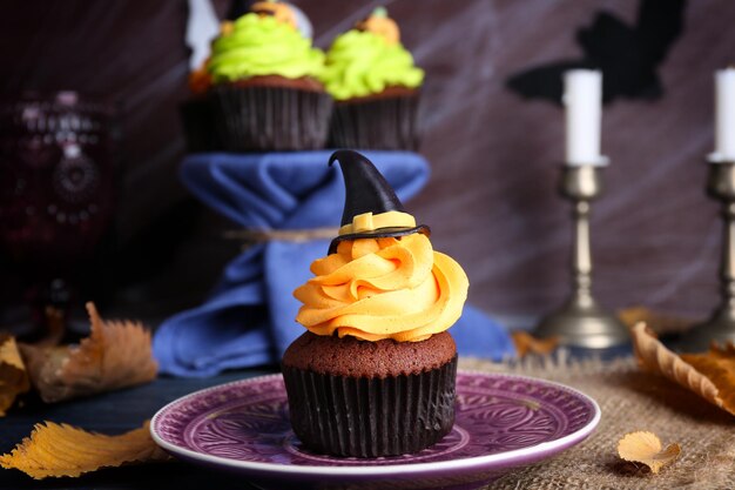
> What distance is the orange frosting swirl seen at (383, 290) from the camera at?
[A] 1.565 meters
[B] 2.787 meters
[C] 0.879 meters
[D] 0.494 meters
[D] 0.494 meters
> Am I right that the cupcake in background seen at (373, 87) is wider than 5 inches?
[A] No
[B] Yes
[A] No
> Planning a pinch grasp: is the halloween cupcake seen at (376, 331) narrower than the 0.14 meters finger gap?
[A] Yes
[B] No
[A] Yes
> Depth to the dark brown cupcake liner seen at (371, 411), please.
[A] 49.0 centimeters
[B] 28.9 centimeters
[A] 49.0 centimeters
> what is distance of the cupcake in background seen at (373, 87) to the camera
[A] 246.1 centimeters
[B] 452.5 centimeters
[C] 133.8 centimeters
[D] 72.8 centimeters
[D] 72.8 centimeters
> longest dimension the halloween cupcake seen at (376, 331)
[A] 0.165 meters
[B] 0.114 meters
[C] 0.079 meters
[B] 0.114 meters
